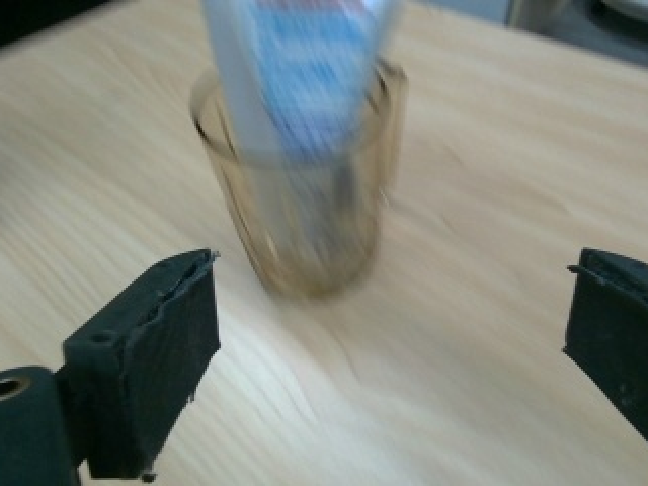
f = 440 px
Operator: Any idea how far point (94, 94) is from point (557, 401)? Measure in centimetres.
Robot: around 39.5 cm
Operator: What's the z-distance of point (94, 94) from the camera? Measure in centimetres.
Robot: around 37.2 cm
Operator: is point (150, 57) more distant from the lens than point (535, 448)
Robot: yes
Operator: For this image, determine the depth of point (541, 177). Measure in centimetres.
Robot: around 27.4 cm
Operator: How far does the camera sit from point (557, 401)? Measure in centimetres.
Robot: around 18.9 cm
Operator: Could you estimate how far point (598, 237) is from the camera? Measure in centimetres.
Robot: around 24.2 cm
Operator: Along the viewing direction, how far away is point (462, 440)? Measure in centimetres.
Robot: around 18.4 cm
